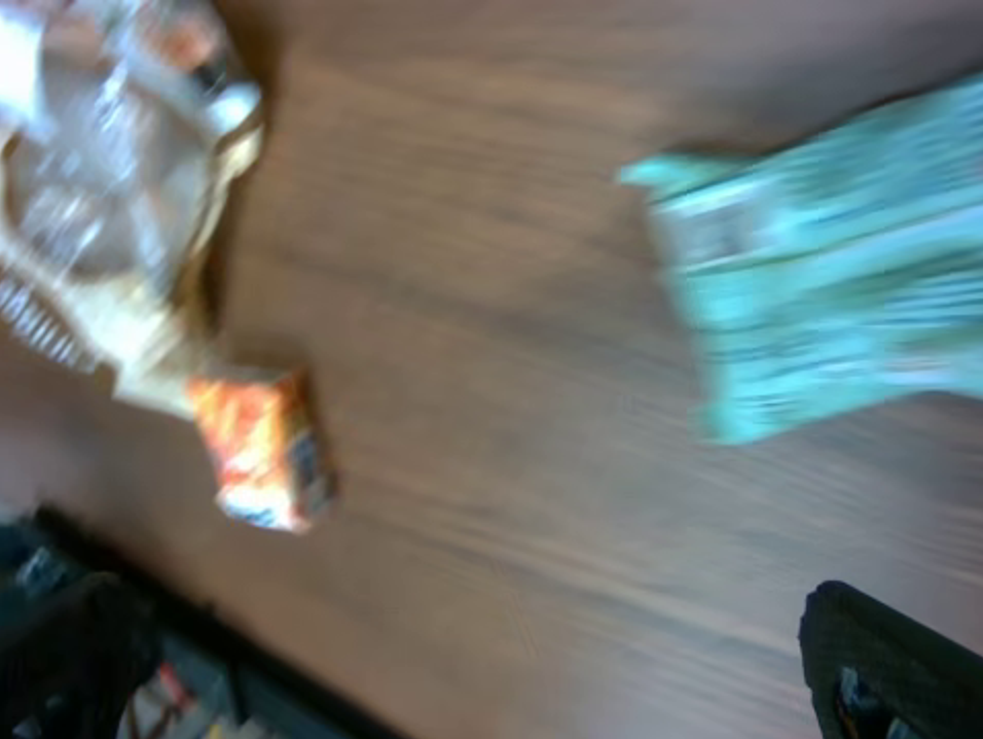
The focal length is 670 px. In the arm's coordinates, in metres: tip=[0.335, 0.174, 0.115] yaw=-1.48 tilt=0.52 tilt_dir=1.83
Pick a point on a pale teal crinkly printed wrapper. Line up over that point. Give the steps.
Pale teal crinkly printed wrapper: at (907, 258)
Where the gripper would land: (702, 305)
Gap right in the picture ≈ 0.044 m
Gap up in the picture ≈ 0.031 m
Picture right, in the arm's axes = (cos(yaw), sin(yaw)) = (cos(-1.48), sin(-1.48)) = (0.091, -0.996)
Picture up, in the arm's axes = (-sin(yaw), cos(yaw)) = (0.996, 0.091)
Move = gap right * picture right + gap up * picture up = 0.044 * (0.091, -0.996) + 0.031 * (0.996, 0.091) = (0.035, -0.041) m
New position = tip + move = (0.335, 0.174) + (0.035, -0.041) = (0.370, 0.133) m
Distance to move = sqrt(0.035^2 + (-0.041)^2) = 0.054 m
Lined up before moving (within 0.02 m)? 0.054 >= 0.02, so no
